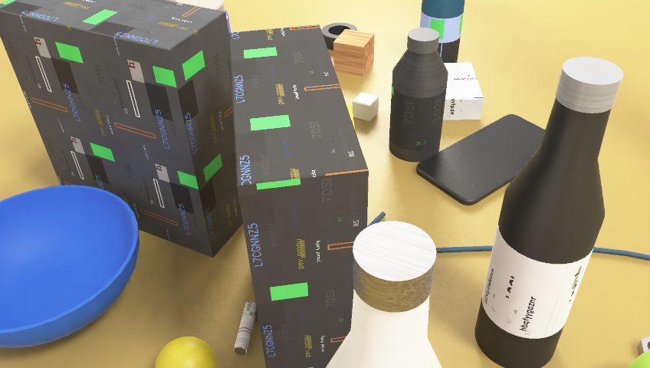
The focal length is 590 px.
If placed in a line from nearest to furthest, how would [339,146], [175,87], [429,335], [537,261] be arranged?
[339,146] → [537,261] → [175,87] → [429,335]

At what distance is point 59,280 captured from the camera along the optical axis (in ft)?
1.667

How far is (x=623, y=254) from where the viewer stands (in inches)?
20.29

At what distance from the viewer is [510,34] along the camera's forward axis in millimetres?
858

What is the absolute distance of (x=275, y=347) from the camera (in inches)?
14.17

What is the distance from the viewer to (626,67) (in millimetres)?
774

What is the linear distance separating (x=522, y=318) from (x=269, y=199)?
0.696 feet

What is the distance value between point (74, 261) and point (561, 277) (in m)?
0.402

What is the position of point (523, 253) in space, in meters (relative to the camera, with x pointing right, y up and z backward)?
(0.123, -0.043, -0.365)

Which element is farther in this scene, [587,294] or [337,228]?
[587,294]

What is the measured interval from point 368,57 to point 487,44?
0.611 ft

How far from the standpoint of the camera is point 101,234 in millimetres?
529

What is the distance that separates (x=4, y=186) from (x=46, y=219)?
12.4 centimetres

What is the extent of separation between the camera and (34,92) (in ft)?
1.650

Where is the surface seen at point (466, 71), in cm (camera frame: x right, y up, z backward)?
(17.2, 13.7, -71.7)

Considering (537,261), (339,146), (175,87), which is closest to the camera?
(339,146)

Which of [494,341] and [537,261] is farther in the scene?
[494,341]

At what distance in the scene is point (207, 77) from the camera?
1.468 ft

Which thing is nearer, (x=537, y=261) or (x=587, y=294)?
(x=537, y=261)

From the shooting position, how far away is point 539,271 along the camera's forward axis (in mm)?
367

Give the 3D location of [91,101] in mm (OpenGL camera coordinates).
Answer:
(-187, 66, -474)

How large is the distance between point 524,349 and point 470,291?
83mm

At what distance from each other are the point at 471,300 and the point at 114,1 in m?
0.375
